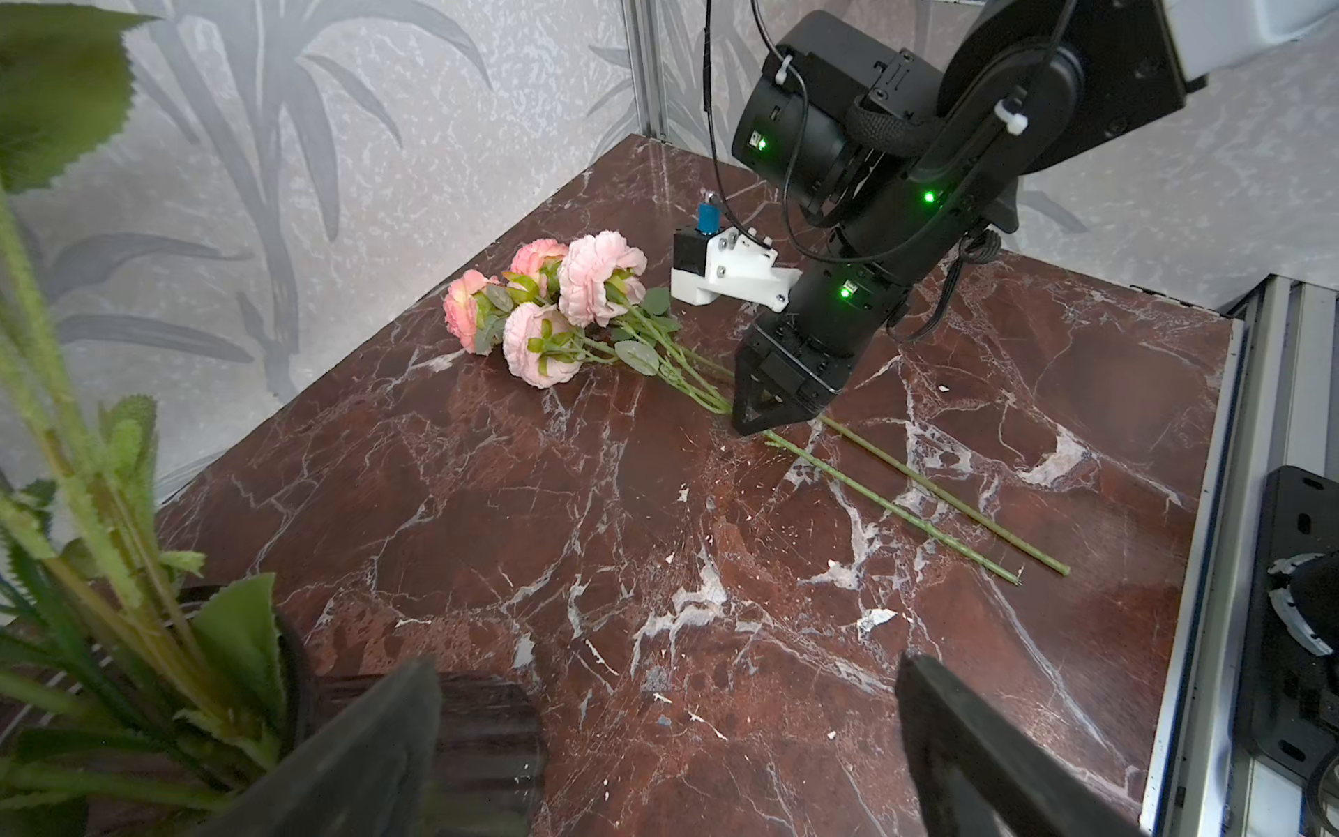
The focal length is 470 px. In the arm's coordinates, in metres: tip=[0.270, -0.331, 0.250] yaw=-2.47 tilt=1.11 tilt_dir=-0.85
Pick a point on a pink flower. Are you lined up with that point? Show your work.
Pink flower: pixel (602, 254)
Going straight down, the gripper lands at: (710, 752)
Error right in the image ≈ -0.064 m
Error up in the image ≈ 0.308 m
Image right, in the arm's axes = (cos(yaw), sin(yaw)) = (cos(-2.47), sin(-2.47)) = (-0.783, -0.622)
Image up, in the arm's axes = (-sin(yaw), cos(yaw)) = (0.622, -0.783)
Move = error right * image right + error up * image up = -0.064 * (-0.783, -0.622) + 0.308 * (0.622, -0.783) = (0.242, -0.201) m
Target = tip + move = (0.270, -0.331) + (0.242, -0.201) = (0.512, -0.532) m
Length of the move = sqrt(0.242^2 + (-0.201)^2) = 0.315 m
Lined up (within 0.02 m)? 0.315 >= 0.02, so no
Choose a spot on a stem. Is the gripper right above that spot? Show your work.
Stem: pixel (774, 440)
Going straight down, the gripper lands at: (710, 752)
Error right in the image ≈ 0.065 m
Error up in the image ≈ 0.200 m
Image right, in the arm's axes = (cos(yaw), sin(yaw)) = (cos(-2.47), sin(-2.47)) = (-0.783, -0.622)
Image up, in the arm's axes = (-sin(yaw), cos(yaw)) = (0.622, -0.783)
Move = error right * image right + error up * image up = 0.065 * (-0.783, -0.622) + 0.200 * (0.622, -0.783) = (0.074, -0.197) m
Target = tip + move = (0.270, -0.331) + (0.074, -0.197) = (0.344, -0.528) m
Length of the move = sqrt(0.074^2 + (-0.197)^2) = 0.210 m
Lined up (within 0.02 m)? 0.210 >= 0.02, so no
